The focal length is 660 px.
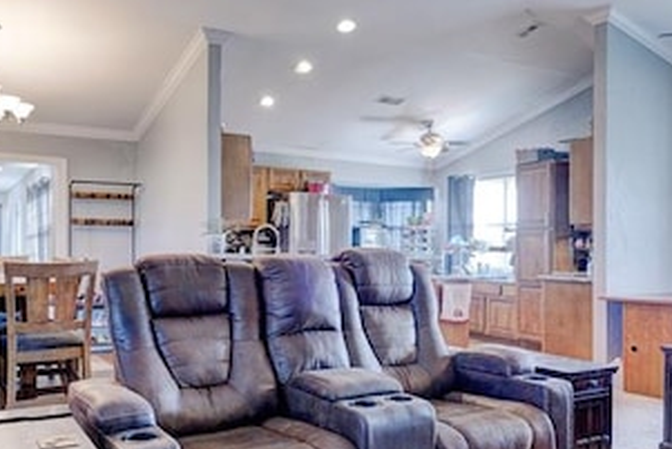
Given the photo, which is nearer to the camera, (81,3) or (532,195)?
(81,3)

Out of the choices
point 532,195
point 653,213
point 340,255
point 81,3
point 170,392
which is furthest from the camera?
point 532,195

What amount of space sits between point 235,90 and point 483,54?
2.74 m

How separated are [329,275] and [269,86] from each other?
4.72 metres

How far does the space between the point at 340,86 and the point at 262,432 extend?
18.9 ft

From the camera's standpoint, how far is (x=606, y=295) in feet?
19.8

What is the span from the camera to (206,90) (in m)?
6.04

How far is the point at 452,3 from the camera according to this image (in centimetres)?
601

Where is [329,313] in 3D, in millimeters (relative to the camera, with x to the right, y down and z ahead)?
(-37, 428, 3102)

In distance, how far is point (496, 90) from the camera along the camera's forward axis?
8.39 metres

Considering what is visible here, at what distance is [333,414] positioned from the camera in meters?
2.55

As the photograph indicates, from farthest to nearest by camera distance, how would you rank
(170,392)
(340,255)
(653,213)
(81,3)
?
(653,213) > (81,3) > (340,255) > (170,392)

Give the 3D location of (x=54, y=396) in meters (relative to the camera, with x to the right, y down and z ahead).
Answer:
(-1.87, 1.14, 4.22)

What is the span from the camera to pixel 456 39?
6820mm

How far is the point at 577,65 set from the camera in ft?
25.5

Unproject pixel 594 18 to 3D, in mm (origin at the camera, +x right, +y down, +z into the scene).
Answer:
(2316, -1832, 6167)

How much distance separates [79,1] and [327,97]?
11.0ft

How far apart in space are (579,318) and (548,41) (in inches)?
113

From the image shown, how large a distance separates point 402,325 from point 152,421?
1.54 m

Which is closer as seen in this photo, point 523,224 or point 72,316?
point 72,316

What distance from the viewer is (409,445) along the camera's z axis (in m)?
2.48

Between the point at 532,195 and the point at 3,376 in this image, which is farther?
the point at 532,195

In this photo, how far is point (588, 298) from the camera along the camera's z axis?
6.64 meters
